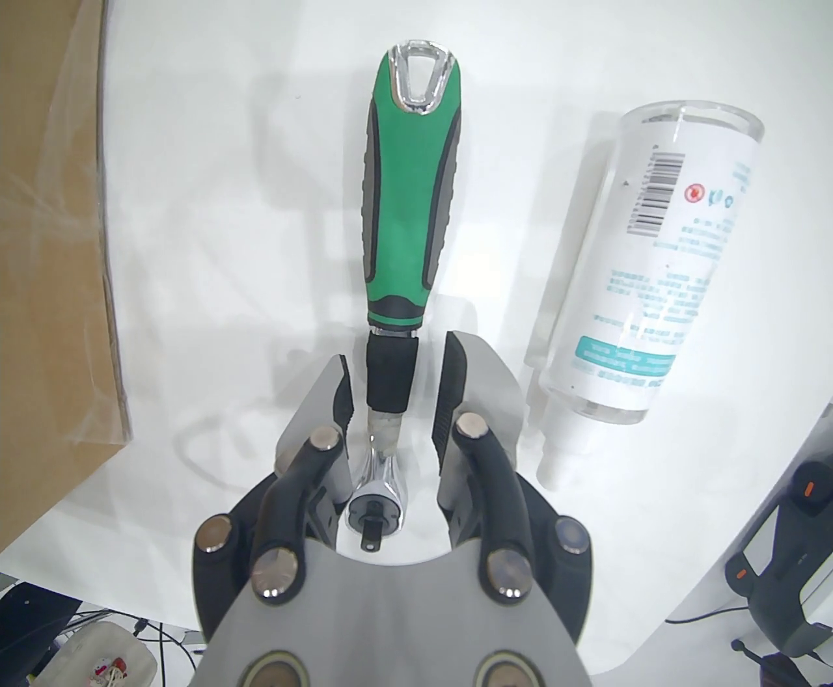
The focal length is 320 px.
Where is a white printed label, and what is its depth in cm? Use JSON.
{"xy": [664, 228], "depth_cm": 9.1}
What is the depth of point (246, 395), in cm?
15.3
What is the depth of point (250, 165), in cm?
11.4
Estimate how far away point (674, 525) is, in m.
0.175
